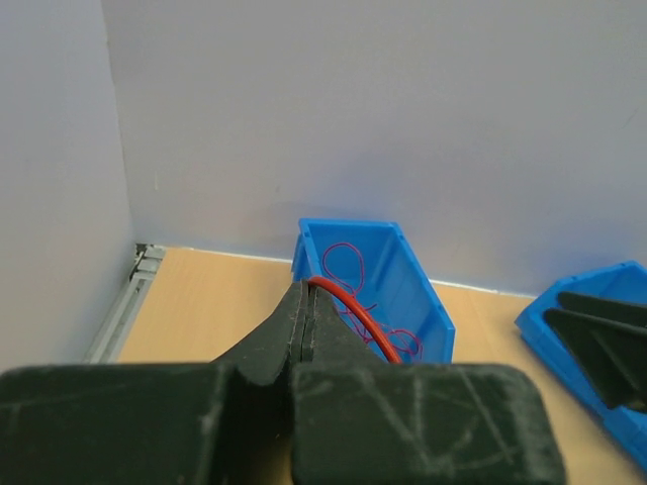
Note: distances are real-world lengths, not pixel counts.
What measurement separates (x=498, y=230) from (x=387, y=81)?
0.30 metres

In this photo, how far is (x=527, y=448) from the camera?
0.03 metres

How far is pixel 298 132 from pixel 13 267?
13.41 inches

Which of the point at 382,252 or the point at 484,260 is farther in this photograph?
the point at 484,260

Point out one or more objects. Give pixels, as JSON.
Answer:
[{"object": "dark red cable", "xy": [349, 301]}]

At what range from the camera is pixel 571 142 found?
0.53 metres

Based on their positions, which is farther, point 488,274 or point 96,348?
point 488,274

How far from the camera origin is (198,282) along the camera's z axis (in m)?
0.58

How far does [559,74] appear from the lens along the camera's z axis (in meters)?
0.48

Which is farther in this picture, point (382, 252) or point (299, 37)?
point (382, 252)

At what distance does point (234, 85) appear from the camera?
18.88 inches

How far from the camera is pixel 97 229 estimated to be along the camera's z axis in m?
0.49

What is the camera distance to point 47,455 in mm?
30

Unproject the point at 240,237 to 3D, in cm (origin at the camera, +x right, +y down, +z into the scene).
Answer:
(-13.7, -1.6, 63.0)

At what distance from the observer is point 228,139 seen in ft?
1.72

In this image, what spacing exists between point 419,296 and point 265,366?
0.46m

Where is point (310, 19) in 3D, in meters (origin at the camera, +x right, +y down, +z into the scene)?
(-0.017, -0.254, 0.436)

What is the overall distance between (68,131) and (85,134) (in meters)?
0.04
